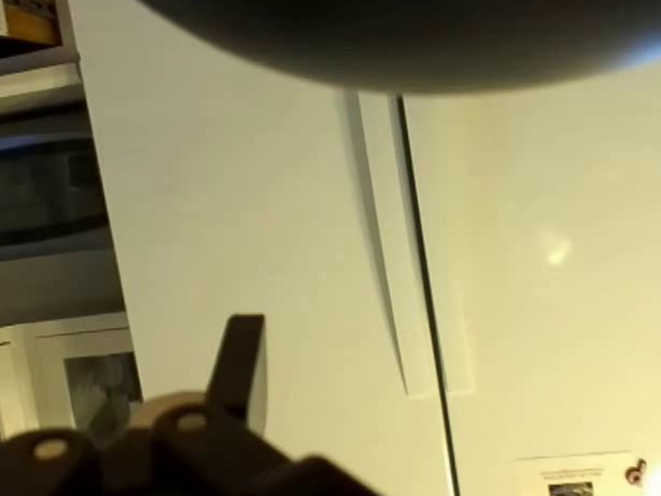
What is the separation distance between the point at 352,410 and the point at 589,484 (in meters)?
0.346

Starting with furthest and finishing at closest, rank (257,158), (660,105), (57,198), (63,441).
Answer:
(57,198), (257,158), (660,105), (63,441)

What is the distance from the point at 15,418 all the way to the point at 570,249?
4.153 ft

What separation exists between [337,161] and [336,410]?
0.373 meters

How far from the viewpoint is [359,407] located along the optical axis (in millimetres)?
1164

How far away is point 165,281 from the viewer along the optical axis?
1.236m

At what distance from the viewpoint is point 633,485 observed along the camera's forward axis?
1.077 m

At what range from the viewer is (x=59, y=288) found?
5.667 ft

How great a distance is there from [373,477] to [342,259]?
332 mm

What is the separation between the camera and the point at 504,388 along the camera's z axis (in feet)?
3.620

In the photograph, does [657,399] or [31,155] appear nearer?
[657,399]

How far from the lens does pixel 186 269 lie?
122.1cm

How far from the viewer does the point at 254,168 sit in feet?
3.796

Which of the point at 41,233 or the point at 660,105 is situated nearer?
the point at 660,105

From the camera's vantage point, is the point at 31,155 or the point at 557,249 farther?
the point at 31,155

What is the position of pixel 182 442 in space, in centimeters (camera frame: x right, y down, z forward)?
(-2.1, 2.7, 11.0)

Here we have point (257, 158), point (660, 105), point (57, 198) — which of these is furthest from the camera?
point (57, 198)

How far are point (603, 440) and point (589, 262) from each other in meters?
0.248

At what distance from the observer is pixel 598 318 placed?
3.463 ft

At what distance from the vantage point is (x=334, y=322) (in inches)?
45.48

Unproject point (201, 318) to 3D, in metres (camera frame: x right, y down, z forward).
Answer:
(-0.200, 0.110, 1.225)

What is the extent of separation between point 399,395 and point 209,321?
31.4 centimetres

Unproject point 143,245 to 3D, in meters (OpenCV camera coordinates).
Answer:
(-0.296, -0.003, 1.240)
